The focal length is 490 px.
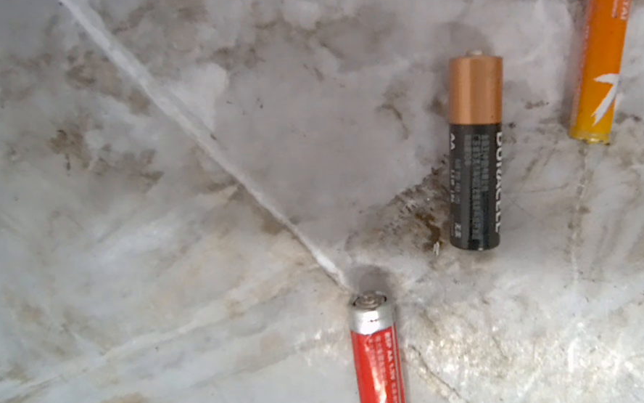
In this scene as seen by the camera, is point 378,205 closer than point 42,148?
Yes

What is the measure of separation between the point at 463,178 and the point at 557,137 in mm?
30

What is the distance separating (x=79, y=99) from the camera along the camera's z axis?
0.17 metres

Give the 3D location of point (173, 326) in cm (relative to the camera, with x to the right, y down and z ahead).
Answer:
(-4.7, 3.9, 17.5)

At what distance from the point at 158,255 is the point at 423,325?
0.289ft

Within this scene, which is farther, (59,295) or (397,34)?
(59,295)

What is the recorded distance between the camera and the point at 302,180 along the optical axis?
0.498ft

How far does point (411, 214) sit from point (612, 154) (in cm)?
5.9

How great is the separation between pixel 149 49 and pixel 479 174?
0.10 meters

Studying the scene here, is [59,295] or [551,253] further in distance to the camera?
[59,295]

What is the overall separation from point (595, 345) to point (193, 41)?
0.15 metres

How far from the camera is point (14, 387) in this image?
0.20m

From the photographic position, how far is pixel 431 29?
0.433ft

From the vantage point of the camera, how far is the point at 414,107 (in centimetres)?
13.8

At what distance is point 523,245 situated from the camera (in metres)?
0.14

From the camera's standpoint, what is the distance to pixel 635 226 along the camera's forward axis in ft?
0.41

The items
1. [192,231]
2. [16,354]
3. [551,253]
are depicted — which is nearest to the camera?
[551,253]

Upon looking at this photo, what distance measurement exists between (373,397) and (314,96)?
8.6 cm

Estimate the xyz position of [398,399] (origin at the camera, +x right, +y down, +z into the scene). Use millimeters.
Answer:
(25, 57, 150)

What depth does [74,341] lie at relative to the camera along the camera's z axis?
18.8 cm

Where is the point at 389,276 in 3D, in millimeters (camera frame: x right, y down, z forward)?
(22, 22, 150)

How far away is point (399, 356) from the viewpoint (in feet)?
0.50

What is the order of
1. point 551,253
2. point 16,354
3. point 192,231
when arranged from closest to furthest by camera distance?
1. point 551,253
2. point 192,231
3. point 16,354
